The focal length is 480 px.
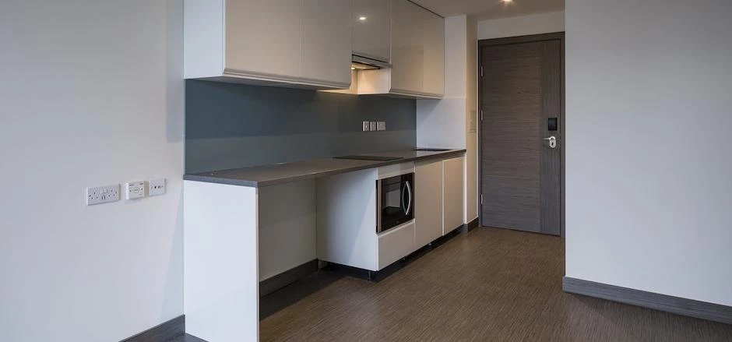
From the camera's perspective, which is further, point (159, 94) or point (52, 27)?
point (159, 94)

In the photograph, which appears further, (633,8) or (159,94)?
(633,8)

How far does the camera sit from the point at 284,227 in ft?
11.1

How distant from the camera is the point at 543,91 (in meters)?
4.91

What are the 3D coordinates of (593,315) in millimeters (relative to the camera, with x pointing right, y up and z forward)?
(1369, -870, 2867)

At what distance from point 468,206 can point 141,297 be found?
3.47 meters

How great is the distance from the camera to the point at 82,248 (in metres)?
2.16

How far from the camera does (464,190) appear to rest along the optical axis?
197 inches

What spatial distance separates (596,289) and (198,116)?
2745 mm

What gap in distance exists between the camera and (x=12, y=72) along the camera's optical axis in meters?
1.90

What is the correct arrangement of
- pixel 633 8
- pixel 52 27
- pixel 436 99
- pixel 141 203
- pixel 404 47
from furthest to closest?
1. pixel 436 99
2. pixel 404 47
3. pixel 633 8
4. pixel 141 203
5. pixel 52 27

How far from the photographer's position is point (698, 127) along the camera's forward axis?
9.21 feet

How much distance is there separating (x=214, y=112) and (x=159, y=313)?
114 centimetres

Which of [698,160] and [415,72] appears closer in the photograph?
[698,160]

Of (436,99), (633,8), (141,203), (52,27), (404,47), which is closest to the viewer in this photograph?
(52,27)

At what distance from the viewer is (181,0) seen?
8.41ft

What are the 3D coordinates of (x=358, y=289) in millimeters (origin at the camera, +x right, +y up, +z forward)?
(-52, -829, 3344)

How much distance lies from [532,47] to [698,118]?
235cm

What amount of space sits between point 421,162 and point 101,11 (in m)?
2.60

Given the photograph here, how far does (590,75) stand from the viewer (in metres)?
3.12

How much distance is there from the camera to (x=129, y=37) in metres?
2.32

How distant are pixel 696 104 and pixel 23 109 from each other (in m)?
3.44

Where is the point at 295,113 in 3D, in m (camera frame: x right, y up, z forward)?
(-0.50, 0.41, 3.38)
